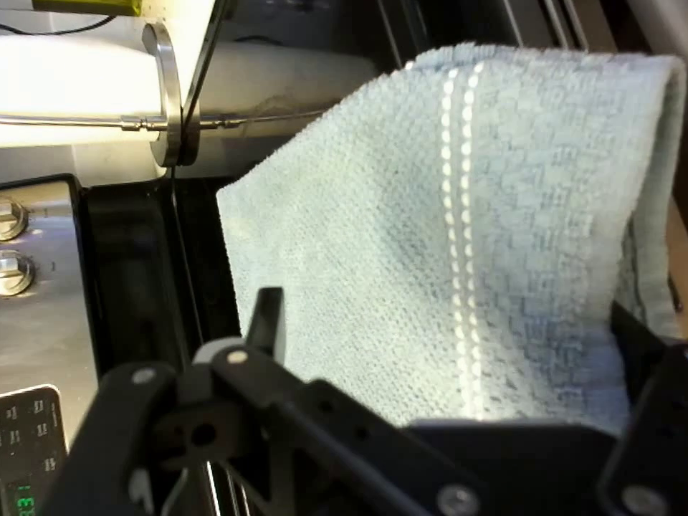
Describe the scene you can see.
A pale blue cloth with two white dashed stripes hangs in front of your black gripper. On the left is a metal appliance panel with knobs, a dark keypad and a green lit display, seen sideways. Above it is a bright white roll on a metal holder, beside a dark glossy surface.
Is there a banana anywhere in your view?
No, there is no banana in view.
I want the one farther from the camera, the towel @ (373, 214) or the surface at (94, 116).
The surface at (94, 116).
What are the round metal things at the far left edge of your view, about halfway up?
They are silver control knobs on a metal panel.
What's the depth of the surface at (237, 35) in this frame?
39.3 centimetres.
